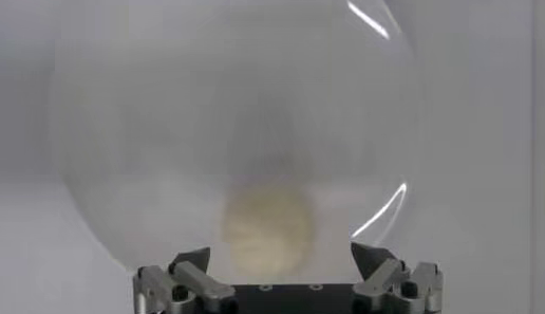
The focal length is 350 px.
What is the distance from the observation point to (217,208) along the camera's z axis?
303mm

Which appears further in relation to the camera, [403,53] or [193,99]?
[403,53]

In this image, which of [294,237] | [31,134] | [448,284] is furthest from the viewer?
[448,284]

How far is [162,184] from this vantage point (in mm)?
291

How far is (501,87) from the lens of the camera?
0.377 metres

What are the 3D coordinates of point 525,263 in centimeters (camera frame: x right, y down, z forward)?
(28.7, 12.1, 39.0)

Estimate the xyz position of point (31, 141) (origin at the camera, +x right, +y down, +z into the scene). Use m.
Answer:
(-0.190, -0.012, 0.269)

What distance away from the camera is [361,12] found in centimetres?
32.2

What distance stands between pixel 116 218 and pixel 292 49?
20.9 centimetres

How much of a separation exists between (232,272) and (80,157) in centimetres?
15.9

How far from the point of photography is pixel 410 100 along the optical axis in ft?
1.124

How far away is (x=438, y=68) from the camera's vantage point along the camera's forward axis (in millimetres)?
357

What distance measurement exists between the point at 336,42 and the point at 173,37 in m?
0.144

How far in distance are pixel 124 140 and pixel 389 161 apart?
243 mm

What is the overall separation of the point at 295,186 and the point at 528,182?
0.896ft

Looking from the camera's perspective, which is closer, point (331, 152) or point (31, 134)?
point (31, 134)

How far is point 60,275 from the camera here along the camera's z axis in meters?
0.275

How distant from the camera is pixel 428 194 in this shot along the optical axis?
0.357 metres

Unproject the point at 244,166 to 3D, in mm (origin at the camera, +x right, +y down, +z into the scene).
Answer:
(-25, 9, 308)

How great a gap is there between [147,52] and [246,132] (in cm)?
10.4

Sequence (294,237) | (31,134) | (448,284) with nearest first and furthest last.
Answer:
(31,134)
(294,237)
(448,284)

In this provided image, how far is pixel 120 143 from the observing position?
11.04 inches
